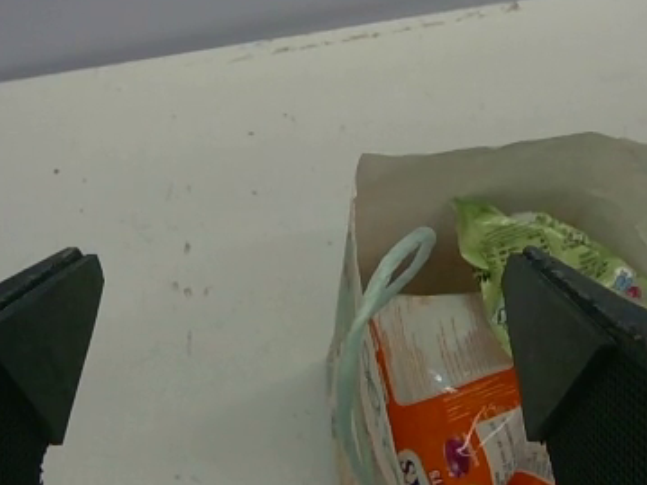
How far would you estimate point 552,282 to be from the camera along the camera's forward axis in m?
0.122

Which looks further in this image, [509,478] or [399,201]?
[509,478]

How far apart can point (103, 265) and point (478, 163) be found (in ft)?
1.157

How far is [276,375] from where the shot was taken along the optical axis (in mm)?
512

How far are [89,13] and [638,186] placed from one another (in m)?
0.482

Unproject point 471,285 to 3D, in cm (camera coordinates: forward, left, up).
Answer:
(35.8, -7.5, -2.1)

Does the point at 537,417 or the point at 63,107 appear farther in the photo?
the point at 63,107

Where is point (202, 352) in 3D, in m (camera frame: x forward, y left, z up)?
(0.521, 0.088, -0.079)

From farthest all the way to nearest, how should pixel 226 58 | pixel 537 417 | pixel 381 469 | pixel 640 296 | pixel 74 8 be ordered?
pixel 226 58
pixel 74 8
pixel 640 296
pixel 381 469
pixel 537 417

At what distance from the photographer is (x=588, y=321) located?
107 mm

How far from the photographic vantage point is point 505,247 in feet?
1.095

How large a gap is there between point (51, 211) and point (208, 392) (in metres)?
0.204

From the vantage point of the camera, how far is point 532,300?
127mm

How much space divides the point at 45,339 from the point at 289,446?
1.267 feet

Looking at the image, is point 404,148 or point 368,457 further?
point 404,148

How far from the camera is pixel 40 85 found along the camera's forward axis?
63.4 cm

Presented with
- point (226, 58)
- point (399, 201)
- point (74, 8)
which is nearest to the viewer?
point (399, 201)

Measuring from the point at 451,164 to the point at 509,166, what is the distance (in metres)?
0.029

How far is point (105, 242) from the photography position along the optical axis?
1.841 feet

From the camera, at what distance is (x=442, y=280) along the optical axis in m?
0.361

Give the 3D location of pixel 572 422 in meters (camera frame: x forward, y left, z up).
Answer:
(0.116, -0.040, -0.029)

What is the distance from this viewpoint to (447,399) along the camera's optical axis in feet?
1.112

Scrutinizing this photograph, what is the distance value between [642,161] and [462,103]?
34.2 centimetres
